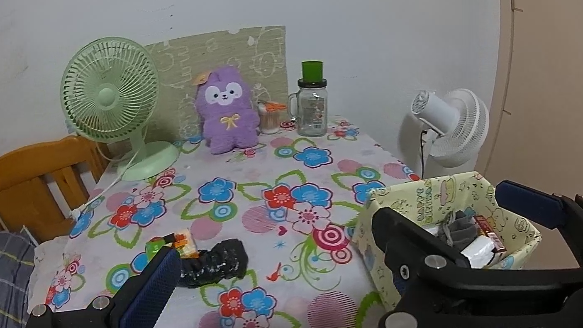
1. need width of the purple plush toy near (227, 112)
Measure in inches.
5.2 in
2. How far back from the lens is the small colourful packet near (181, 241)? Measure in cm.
32.7 cm
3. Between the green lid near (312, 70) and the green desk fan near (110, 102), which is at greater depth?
The green lid
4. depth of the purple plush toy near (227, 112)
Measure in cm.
57.2 cm
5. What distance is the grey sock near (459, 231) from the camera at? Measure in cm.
27.1 cm
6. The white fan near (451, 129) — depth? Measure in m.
0.708 m
